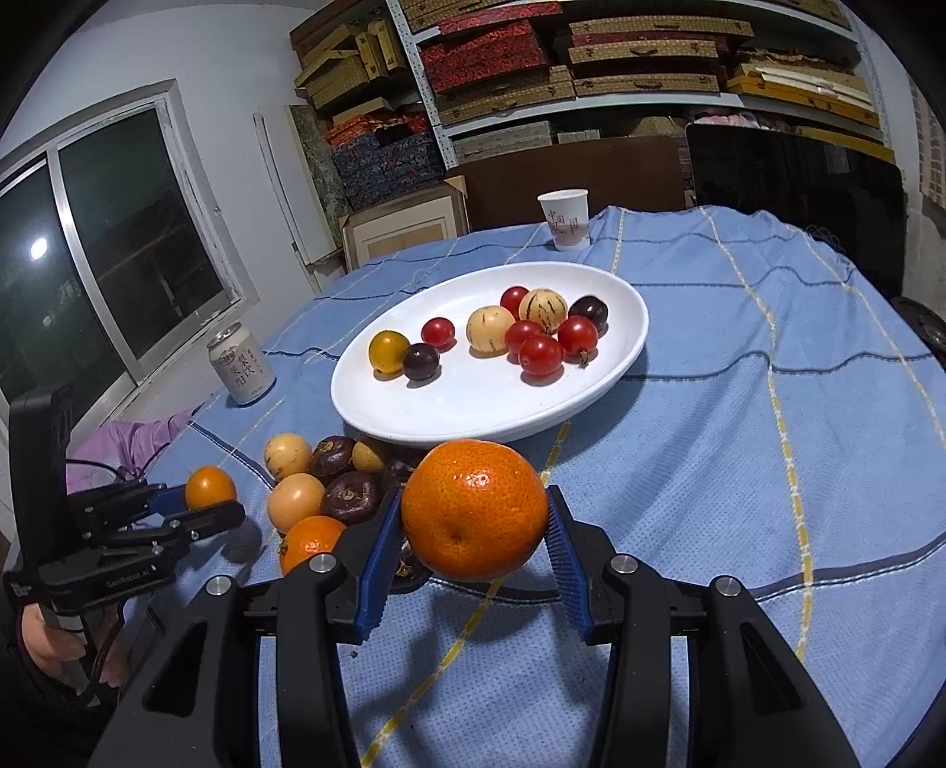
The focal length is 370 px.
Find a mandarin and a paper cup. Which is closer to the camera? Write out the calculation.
Mandarin: at (474, 507), depth: about 10.0 cm
Paper cup: at (563, 206), depth: about 43.7 cm
Depths: 10.0 < 43.7
Answer: mandarin
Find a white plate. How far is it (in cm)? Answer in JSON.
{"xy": [480, 398], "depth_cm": 25.8}
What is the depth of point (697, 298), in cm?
29.9
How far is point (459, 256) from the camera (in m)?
0.587
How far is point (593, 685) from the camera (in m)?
0.105
